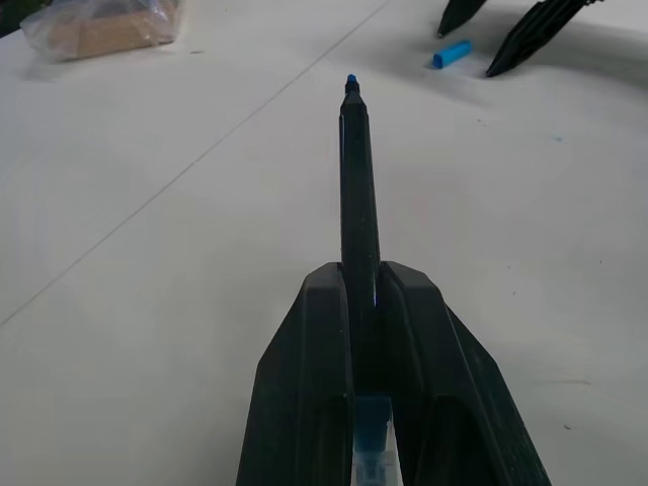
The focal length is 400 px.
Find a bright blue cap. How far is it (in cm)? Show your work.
Position in the image: (443, 58)
Edge pixels: (432, 64), (471, 44)
Size in pixels = sqrt((471 - 432)^2 + (64 - 44)^2) = 44 px
Physical size: about 3.4 cm
Distance from the camera = focal length * physical size / size in pixels = 400 * 3.4 / 44 = 30.9 cm
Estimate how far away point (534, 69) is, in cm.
27.8
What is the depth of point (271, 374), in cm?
6.4
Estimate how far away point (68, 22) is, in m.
0.375
